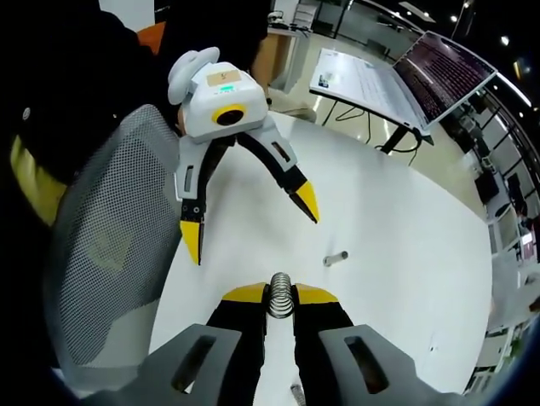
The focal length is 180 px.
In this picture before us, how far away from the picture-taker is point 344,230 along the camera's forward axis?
29.6 cm

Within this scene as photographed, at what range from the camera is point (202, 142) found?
167 millimetres

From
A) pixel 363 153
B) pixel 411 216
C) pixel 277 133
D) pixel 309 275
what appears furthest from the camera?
pixel 363 153

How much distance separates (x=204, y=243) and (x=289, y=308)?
0.203 m

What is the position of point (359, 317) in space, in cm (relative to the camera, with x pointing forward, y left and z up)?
(22.8, -14.8, -19.0)

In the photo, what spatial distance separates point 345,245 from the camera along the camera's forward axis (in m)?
0.284

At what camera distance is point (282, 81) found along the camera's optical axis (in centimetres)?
178.6

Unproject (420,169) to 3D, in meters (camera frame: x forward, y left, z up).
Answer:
(1.596, -1.810, 0.423)

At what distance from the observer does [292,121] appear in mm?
410

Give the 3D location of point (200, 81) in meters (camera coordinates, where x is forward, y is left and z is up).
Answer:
(0.110, 0.055, 0.094)

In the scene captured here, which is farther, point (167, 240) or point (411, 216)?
point (411, 216)

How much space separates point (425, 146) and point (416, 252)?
2.766 metres

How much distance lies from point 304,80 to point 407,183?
2.351m

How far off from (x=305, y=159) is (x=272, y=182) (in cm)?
9.3

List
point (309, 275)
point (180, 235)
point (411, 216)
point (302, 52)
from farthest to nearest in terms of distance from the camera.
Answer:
point (302, 52) > point (411, 216) > point (180, 235) > point (309, 275)

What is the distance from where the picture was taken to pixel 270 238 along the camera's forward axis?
0.278 meters

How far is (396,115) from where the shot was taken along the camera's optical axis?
0.820 ft

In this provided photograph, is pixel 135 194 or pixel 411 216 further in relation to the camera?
pixel 411 216

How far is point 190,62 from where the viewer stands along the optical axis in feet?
0.328

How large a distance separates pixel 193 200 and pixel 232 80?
11.6 centimetres

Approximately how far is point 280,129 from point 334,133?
137 mm

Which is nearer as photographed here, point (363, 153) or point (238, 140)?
point (238, 140)

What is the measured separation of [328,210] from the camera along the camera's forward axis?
31.1cm
